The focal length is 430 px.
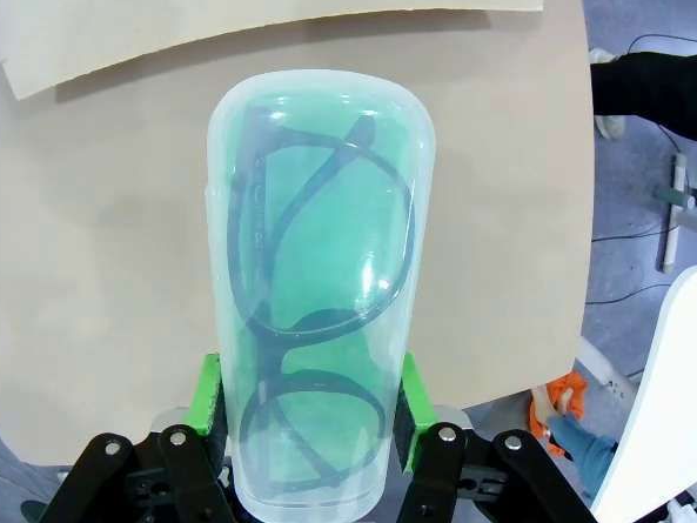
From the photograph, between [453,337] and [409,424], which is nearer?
[409,424]

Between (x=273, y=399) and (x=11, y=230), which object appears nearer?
(x=273, y=399)

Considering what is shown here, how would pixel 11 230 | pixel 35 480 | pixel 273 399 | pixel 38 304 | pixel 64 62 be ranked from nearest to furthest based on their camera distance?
1. pixel 273 399
2. pixel 64 62
3. pixel 11 230
4. pixel 38 304
5. pixel 35 480

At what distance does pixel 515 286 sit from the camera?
329 millimetres

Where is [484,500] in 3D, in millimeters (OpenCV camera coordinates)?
(35, 61, 93)

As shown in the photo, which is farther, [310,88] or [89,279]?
[89,279]

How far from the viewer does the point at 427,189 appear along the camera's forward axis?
111mm

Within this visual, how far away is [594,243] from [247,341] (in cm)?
157.3

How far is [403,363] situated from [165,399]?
270mm

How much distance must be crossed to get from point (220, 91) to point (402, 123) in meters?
0.188

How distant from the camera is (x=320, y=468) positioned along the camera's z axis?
127 millimetres

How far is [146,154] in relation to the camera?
251mm

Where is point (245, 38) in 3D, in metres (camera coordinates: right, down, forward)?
(-0.064, -0.140, 0.235)

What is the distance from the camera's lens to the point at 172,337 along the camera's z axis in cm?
30.1

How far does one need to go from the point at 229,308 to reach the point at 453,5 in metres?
0.213

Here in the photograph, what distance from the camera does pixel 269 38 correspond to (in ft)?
0.779

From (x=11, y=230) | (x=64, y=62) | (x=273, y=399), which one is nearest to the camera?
(x=273, y=399)

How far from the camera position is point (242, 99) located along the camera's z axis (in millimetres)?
97

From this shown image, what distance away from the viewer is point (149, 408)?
321 mm

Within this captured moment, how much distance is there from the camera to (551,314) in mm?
348

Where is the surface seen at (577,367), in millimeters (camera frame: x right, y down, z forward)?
(985, 448, 1602)

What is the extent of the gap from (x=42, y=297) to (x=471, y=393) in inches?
14.80

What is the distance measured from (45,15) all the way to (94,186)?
0.124m
